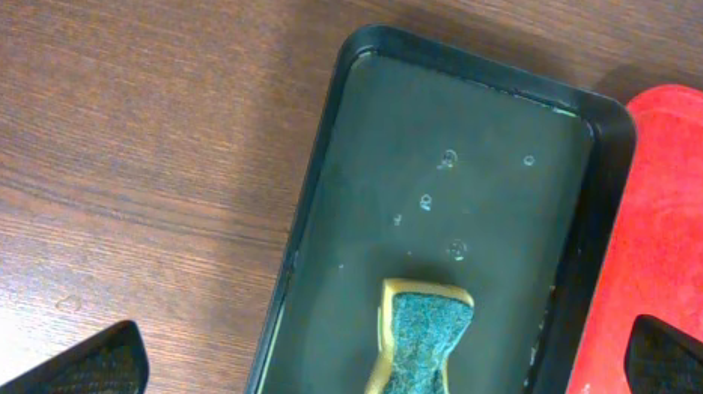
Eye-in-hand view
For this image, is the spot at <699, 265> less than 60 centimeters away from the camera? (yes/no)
Yes
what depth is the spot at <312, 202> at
In this image, the depth of the spot at <312, 202> is roughly 31 centimeters.
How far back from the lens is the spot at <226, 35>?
In this image, the depth of the spot at <226, 35> is roughly 31 centimeters.
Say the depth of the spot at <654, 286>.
The camera sees the spot at <654, 286> at a depth of 33 centimeters.
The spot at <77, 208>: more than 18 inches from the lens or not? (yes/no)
No
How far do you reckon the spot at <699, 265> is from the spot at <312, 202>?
The distance from the spot at <699, 265> to the spot at <312, 202> is 28 centimeters.
